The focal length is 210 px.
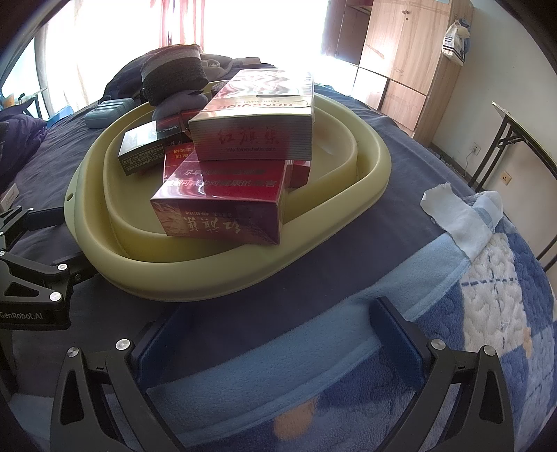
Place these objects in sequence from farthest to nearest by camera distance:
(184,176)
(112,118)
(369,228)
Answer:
(112,118), (369,228), (184,176)

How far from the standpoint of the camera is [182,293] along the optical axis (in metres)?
0.096

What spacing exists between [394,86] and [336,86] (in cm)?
77.5

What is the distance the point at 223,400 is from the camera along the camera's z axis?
9.9 centimetres

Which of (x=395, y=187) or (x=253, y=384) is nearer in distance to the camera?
(x=253, y=384)

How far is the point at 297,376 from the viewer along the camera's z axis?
0.368 ft

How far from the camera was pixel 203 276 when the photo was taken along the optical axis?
97 millimetres

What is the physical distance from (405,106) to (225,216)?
2.013 m

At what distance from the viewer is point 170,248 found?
114 millimetres

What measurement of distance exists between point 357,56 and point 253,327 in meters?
2.517

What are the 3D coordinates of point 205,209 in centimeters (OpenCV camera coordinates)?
(-3.3, -1.1, 9.3)

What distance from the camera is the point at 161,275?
0.094 metres

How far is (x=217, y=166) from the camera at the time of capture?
10.2cm

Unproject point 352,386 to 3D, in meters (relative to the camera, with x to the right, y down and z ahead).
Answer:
(0.047, 0.099, 0.112)

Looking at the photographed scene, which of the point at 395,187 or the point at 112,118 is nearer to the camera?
the point at 395,187

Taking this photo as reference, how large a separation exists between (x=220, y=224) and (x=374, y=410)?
152mm

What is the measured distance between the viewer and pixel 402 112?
4.739ft
